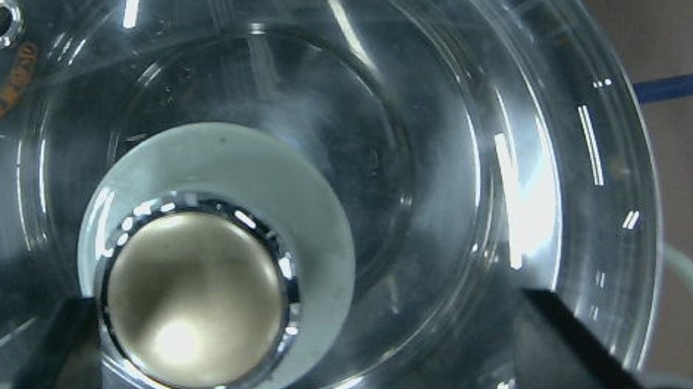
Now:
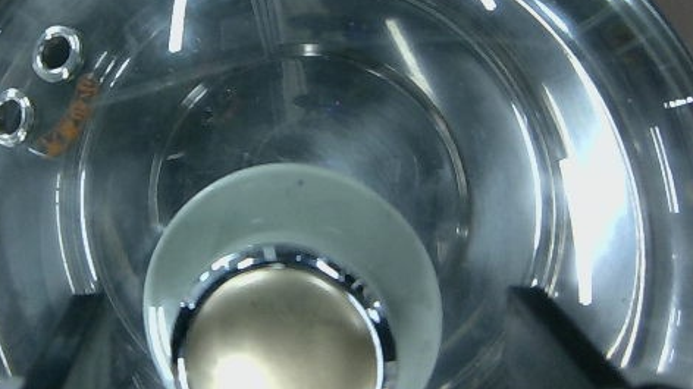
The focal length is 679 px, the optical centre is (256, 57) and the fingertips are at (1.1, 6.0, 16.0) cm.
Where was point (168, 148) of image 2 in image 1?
[124, 125]
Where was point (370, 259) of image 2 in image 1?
[287, 210]
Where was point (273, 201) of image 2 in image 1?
[198, 156]
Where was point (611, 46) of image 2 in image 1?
[542, 30]
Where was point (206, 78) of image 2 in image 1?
[161, 56]
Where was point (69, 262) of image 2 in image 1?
[30, 235]
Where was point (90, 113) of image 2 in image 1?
[47, 88]
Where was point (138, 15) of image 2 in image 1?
out of view
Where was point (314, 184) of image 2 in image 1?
[237, 141]
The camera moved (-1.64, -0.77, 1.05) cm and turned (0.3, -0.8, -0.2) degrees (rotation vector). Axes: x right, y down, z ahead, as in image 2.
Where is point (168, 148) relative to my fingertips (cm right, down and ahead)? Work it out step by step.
Same point in image 1: (124, 125)
Lens distortion: small
With the camera's turn undone = (124, 125) rotated by (-0.3, 0.8, 0.2) degrees = (134, 128)
Parallax in x = 134 - 168 = -34 px
Pixels from centre = 134 - 256 = -122 px
Depth = (focal length * move right - pixels from centre * move ahead) / parallax = (679 * (-1.64) - (-122) * 1.05) / (-34) = (-1113.56 - (-128.1)) / (-34) = -985.46 / (-34) = 29.0 cm
Right of the camera = (x - centre x) * depth / focal length = (168 - 256) * 29.0 / 679 = -3.8 cm
Down from the camera = (y - centre y) * depth / focal length = (148 - 57) * 29.0 / 679 = 3.9 cm
Offset = (right, down, depth) - fingertips = (-3.8, 3.9, 29.0) - (1.1, 6.0, 16.0) = (-4.9, -2.1, 13.0) cm
Between the fingers? no
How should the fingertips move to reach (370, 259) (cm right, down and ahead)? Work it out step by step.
Same point in image 1: (287, 210)
Lens distortion: small
With the camera's turn undone = (287, 210) rotated by (-0.3, 0.8, 0.2) degrees = (296, 214)
Parallax in x = 296 - 370 = -74 px
Pixels from centre = 296 - 256 = 40 px
Depth = (focal length * move right - pixels from centre * move ahead) / parallax = (679 * (-1.64) - 40 * 1.05) / (-74) = (-1113.56 - 42) / (-74) = -1155.56 / (-74) = 15.6 cm
Right of the camera = (x - centre x) * depth / focal length = (370 - 256) * 15.6 / 679 = 2.6 cm
Down from the camera = (y - centre y) * depth / focal length = (259 - 57) * 15.6 / 679 = 4.6 cm
Offset = (right, down, depth) - fingertips = (2.6, 4.6, 15.6) - (1.1, 6.0, 16.0) = (1.5, -1.4, -0.4) cm
Between the fingers? maybe
